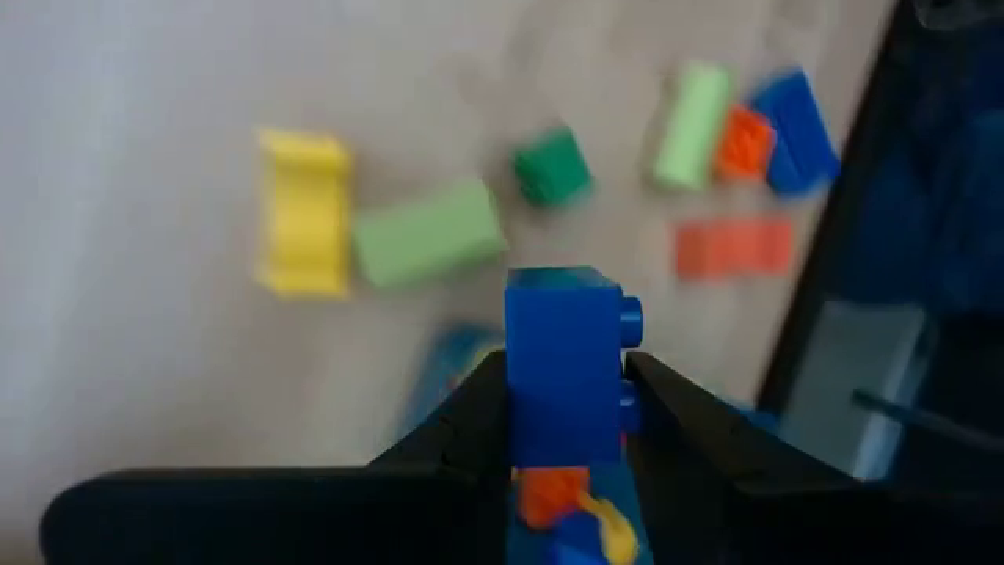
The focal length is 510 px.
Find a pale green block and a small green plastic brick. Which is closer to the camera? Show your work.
Pale green block: at (698, 112), depth ≈ 25.4 cm
Small green plastic brick: at (549, 164), depth ≈ 22.5 cm
Compare the depths: 22.5 < 25.4
Answer: small green plastic brick
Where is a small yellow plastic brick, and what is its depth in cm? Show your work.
Location: (308, 204)
Edge pixels: (265, 213), (350, 215)
Apparent size = sqrt((350 - 265)^2 + (215 - 213)^2) = 85 px
Actual size ≈ 3.2 cm
Distance = focal length * actual size / apparent size = 510 * 3.2 / 85 = 19.2 cm
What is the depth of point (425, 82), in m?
0.229
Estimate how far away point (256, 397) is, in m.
0.228
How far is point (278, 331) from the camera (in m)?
0.226
